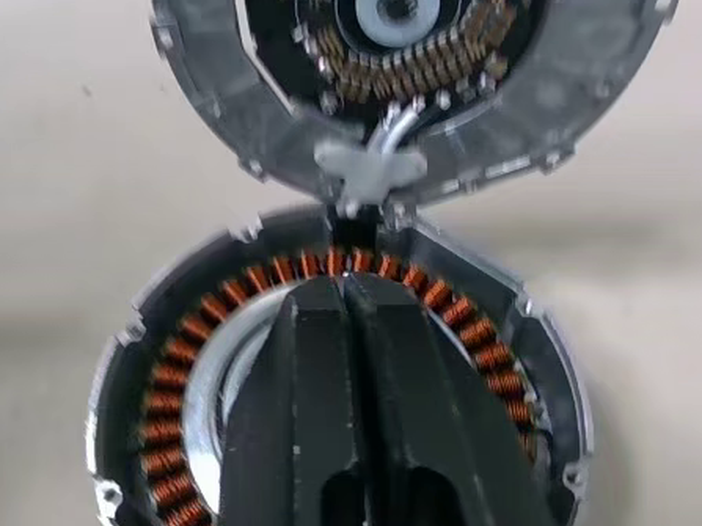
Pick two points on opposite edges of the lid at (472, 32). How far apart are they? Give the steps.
Real span ≈ 8.6 cm
Endpoints: (154, 32), (657, 32)
Span in the image = 657 - 154 = 503 px
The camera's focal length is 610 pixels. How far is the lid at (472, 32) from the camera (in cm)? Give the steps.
Depth = focal length · real span / span in the image = 610 · 8.6 / 503 = 10.4 cm
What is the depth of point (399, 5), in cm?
11.1
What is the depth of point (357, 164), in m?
0.120
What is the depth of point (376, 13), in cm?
11.2
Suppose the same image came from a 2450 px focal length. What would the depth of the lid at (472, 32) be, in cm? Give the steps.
Depth = focal length · real span / span in the image = 2450 · 8.6 / 503 = 41.9 cm
